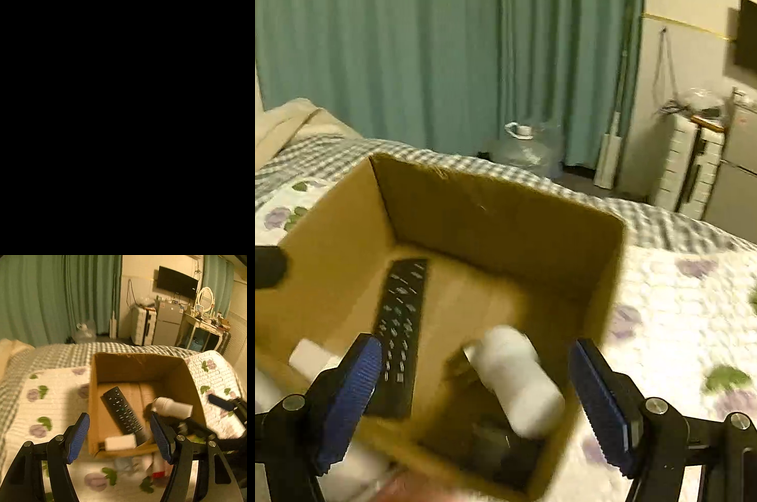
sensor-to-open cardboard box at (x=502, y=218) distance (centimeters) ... 25
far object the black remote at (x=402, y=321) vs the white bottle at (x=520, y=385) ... black remote
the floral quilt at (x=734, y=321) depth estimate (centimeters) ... 24
